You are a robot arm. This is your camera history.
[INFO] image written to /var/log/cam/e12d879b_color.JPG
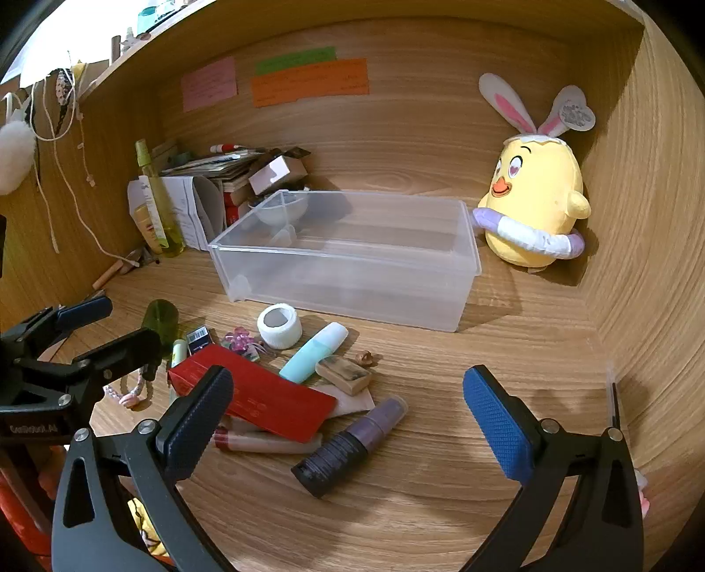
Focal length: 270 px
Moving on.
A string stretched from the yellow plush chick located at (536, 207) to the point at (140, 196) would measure 61.1 cm.
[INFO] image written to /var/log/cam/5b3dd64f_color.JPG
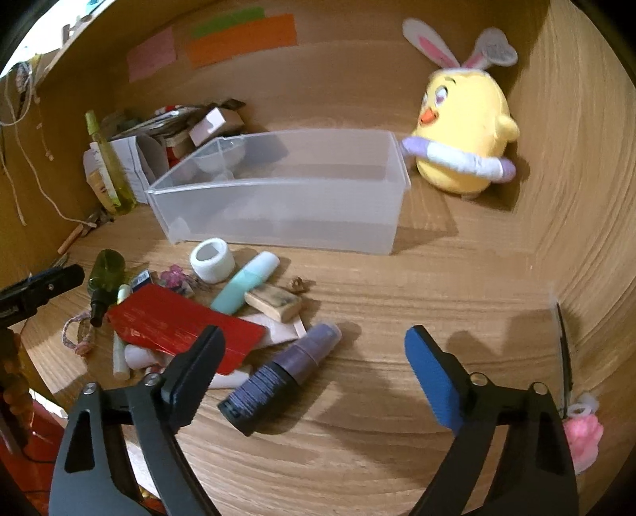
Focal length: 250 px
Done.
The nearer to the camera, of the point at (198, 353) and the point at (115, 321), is the point at (198, 353).
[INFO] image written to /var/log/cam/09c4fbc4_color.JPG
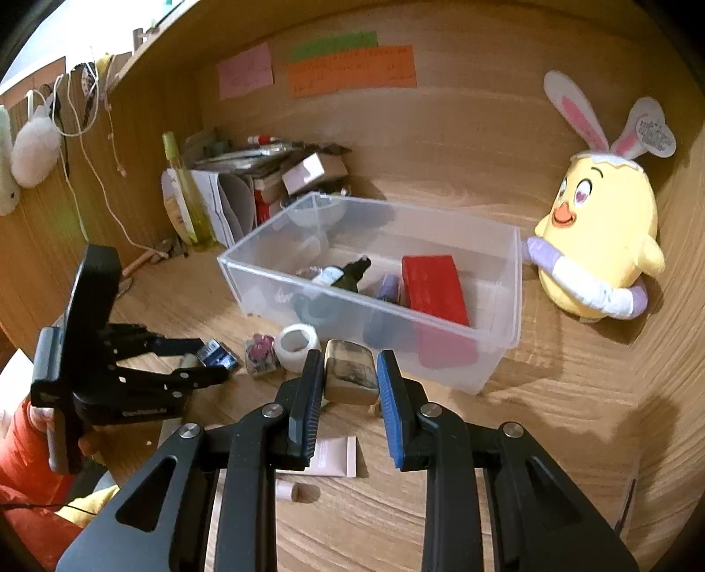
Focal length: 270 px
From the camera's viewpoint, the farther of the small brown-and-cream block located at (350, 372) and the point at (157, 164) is the point at (157, 164).
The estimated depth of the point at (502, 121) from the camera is 24.8 cm.
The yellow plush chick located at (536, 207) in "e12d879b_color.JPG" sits 23.5 cm from the camera.
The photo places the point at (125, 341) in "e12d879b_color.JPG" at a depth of 9.8 cm.
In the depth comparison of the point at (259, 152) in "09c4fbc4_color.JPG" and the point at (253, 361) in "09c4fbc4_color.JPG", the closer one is the point at (253, 361) in "09c4fbc4_color.JPG".
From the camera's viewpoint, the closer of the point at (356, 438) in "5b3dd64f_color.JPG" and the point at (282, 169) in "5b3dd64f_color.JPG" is the point at (356, 438) in "5b3dd64f_color.JPG".
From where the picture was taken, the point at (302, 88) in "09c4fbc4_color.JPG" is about 33.8 cm away.
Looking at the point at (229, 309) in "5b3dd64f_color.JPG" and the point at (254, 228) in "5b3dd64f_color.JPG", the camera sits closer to the point at (229, 309) in "5b3dd64f_color.JPG".
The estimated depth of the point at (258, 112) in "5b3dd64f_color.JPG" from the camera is 37.2 cm.
